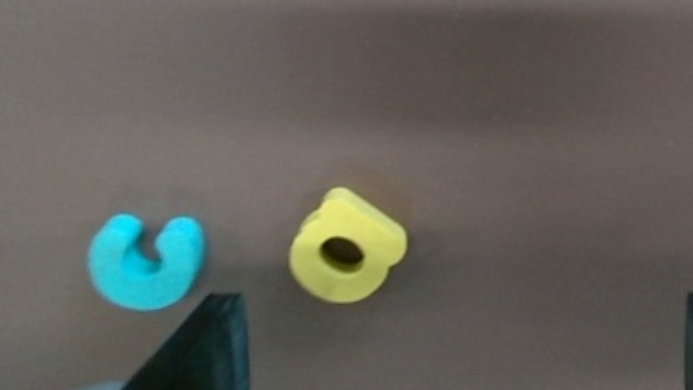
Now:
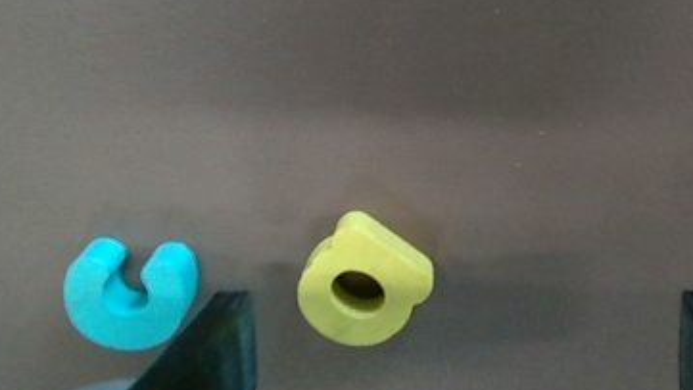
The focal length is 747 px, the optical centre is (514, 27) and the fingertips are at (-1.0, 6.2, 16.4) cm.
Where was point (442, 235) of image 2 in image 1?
[416, 205]
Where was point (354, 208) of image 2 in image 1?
[338, 184]
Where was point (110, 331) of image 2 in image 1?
[128, 294]
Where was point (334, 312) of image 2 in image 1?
[321, 273]
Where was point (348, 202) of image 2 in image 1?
[333, 179]
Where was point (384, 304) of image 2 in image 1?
[364, 266]
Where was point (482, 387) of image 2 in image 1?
[451, 337]
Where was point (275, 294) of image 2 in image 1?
[270, 260]
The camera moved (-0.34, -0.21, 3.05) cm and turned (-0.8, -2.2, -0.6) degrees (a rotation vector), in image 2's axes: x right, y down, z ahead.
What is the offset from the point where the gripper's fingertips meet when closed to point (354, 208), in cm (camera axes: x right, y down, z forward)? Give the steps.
In image 1: (338, 184)
Lens distortion: small
Without the rotation = (338, 184) rotated by (0.8, 2.2, 0.6) degrees = (367, 170)
Parallax in y = 170 - 208 = -38 px
Pixels from centre = 170 - 27 = 143 px
Depth = (focal length * move down - pixels from centre * move ahead) / parallax = (747 * (-0.21) - 143 * 3.05) / (-38) = (-156.87 - 436.15) / (-38) = -593.02 / (-38) = 15.6 cm
Right of the camera = (x - centre x) * depth / focal length = (354 - 514) * 15.6 / 747 = -3.3 cm
Down from the camera = (y - centre y) * depth / focal length = (208 - 27) * 15.6 / 747 = 3.8 cm
Offset = (right, down, depth) - fingertips = (-3.3, 3.8, 15.6) - (-1.0, 6.2, 16.4) = (-2.3, -2.4, -0.8) cm
Between the fingers? no
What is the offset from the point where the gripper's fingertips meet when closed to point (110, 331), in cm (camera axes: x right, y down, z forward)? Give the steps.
In image 1: (128, 294)
Lens distortion: small
Without the rotation = (128, 294) rotated by (0.8, 2.2, 0.6) degrees = (163, 274)
Parallax in y = 274 - 331 = -57 px
Pixels from centre = 274 - 27 = 247 px
Depth = (focal length * move down - pixels from centre * move ahead) / parallax = (747 * (-0.21) - 247 * 3.05) / (-57) = (-156.87 - 753.35) / (-57) = -910.22 / (-57) = 16.0 cm
Right of the camera ~ -8.8 cm
Down from the camera ~ 6.6 cm
Offset = (right, down, depth) - fingertips = (-8.8, 6.6, 16.0) - (-1.0, 6.2, 16.4) = (-7.8, 0.4, -0.4) cm
Between the fingers? no
